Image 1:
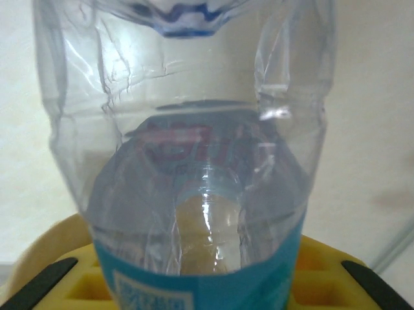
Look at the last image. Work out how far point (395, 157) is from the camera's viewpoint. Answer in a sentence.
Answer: Seen from the camera, point (395, 157) lies at a depth of 60.2 cm.
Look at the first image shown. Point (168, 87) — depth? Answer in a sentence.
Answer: By my estimate, point (168, 87) is 40.8 cm from the camera.
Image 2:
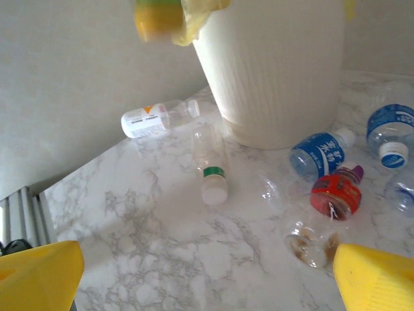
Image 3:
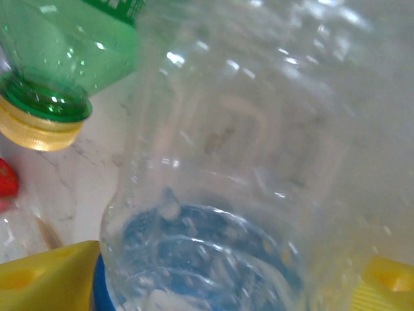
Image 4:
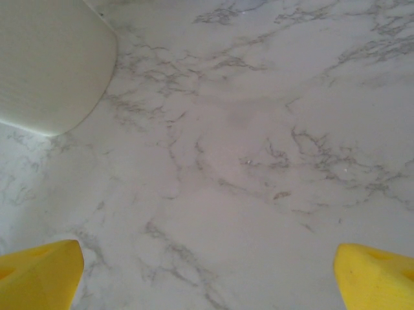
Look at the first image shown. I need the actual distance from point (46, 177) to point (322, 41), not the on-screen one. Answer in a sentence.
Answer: Between point (46, 177) and point (322, 41), the distance is 54.4 cm.
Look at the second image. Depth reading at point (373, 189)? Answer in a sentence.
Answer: Measured from the camera, point (373, 189) is 33.8 cm away.
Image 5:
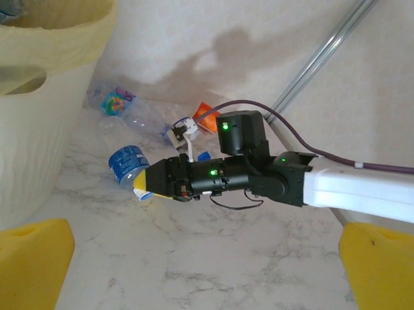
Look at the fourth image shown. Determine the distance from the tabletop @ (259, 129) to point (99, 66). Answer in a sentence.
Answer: The actual distance between the tabletop @ (259, 129) and point (99, 66) is close to 26.3 cm.
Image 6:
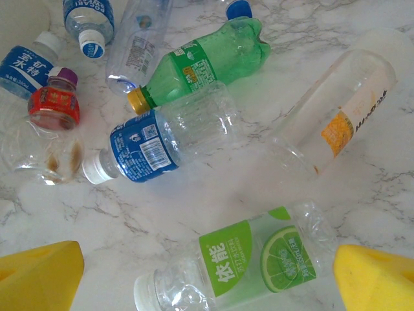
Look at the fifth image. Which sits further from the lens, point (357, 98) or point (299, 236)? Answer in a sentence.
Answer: Between point (299, 236) and point (357, 98), the one lying at greater depth is point (357, 98).
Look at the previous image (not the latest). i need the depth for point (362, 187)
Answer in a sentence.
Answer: The distance between the camera and point (362, 187) comes out to 30.7 cm.
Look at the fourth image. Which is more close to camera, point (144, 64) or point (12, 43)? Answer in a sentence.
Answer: Of point (144, 64) and point (12, 43), the shallower in depth is point (12, 43).
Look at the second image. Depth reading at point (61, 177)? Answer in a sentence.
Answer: The distance from the camera to point (61, 177) is 68.7 cm.
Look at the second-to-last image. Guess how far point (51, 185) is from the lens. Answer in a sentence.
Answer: Point (51, 185) is at a depth of 38.1 cm.
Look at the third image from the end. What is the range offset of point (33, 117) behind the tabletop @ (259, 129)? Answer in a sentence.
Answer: The distance from the camera to point (33, 117) minus the distance to the tabletop @ (259, 129) comes out to 10.6 cm.
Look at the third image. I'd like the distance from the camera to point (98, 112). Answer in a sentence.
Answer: The camera is separated from point (98, 112) by 13.2 cm.
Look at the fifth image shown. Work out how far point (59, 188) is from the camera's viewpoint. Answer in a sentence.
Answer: The depth of point (59, 188) is 42.0 cm.
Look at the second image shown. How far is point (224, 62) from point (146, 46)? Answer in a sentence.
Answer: Point (146, 46) lies at a distance from point (224, 62) of about 40.4 cm.
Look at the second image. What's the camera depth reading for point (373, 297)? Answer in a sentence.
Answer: From where the picture was taken, point (373, 297) is about 7.2 cm away.
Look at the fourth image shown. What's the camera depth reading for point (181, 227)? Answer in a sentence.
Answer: The image puts point (181, 227) at a depth of 25.7 cm.
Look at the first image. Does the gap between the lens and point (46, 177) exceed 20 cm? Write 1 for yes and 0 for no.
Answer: 1
